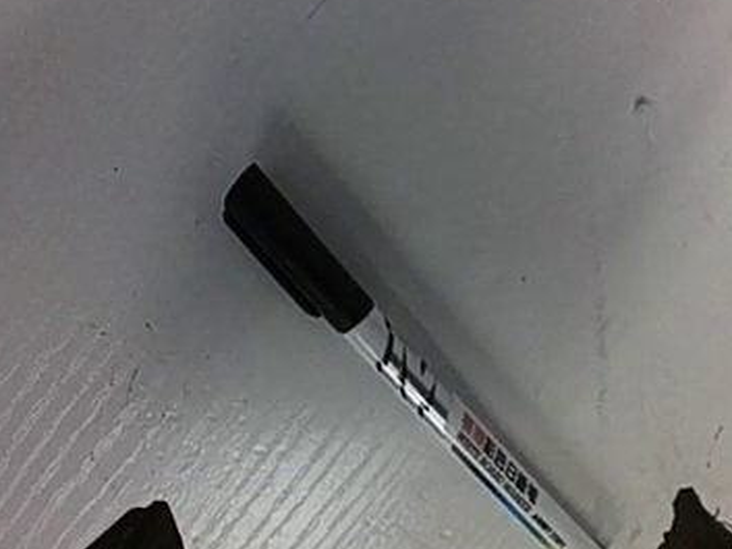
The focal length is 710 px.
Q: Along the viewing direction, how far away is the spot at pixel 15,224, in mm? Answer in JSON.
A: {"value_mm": 163}
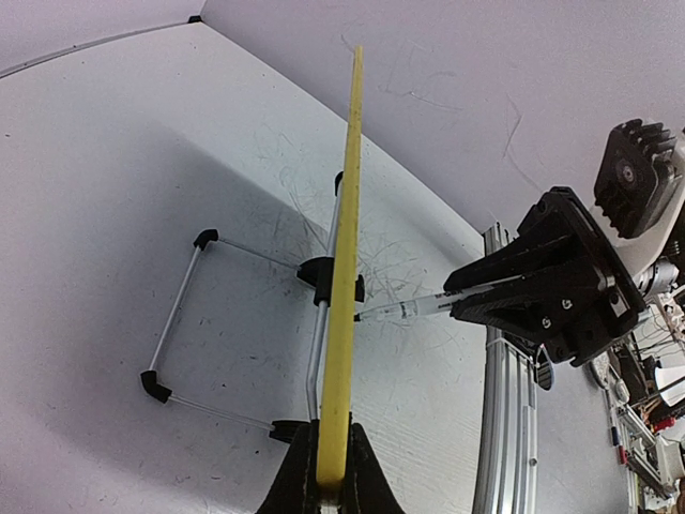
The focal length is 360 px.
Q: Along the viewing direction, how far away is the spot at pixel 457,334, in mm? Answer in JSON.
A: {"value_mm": 450}
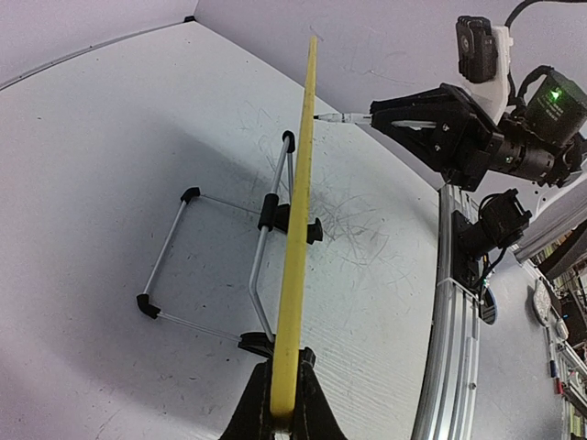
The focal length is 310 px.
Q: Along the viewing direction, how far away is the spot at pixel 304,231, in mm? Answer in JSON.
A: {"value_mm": 95}
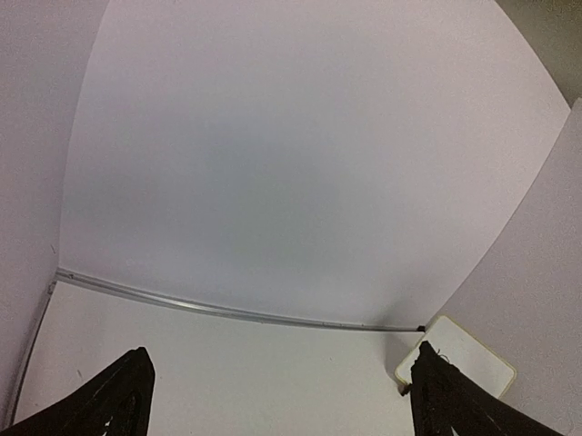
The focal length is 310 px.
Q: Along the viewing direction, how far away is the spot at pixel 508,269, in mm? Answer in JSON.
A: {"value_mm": 783}
